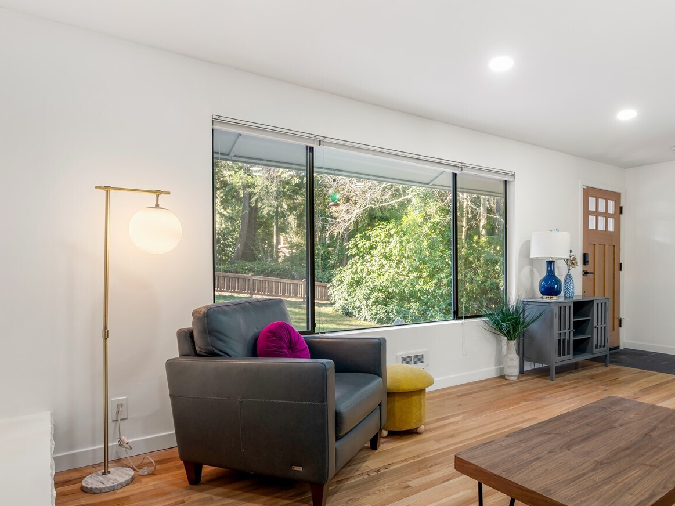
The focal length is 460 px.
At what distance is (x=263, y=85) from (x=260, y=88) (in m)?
0.04

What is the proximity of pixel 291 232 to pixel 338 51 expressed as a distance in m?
1.31

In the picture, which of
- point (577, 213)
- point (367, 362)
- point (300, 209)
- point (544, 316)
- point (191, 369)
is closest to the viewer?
point (191, 369)

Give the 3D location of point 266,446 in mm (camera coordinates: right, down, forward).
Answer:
(-316, 898, 2186)

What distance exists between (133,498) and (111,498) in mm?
108

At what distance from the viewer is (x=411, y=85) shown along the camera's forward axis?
3408 millimetres

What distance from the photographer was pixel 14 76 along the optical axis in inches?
106

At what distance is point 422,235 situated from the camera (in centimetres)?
431

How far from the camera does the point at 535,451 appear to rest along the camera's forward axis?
166 centimetres

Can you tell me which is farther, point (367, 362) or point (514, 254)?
point (514, 254)

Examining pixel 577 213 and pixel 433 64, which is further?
pixel 577 213

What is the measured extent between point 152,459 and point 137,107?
6.78 ft

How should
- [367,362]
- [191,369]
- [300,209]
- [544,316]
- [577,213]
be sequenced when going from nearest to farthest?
[191,369]
[367,362]
[300,209]
[544,316]
[577,213]

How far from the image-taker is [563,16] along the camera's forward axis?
235 cm

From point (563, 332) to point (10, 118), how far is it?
4.61m

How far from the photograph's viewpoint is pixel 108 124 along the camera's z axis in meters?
2.89

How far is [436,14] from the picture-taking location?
2435 mm

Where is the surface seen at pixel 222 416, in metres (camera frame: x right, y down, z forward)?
(-0.54, 0.78, 2.29)

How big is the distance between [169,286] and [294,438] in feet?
4.54

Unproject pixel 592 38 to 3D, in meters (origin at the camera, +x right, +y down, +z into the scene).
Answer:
(1.49, -1.25, 2.55)

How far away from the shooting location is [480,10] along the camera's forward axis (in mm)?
2353

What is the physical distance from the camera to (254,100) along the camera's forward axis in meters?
3.33
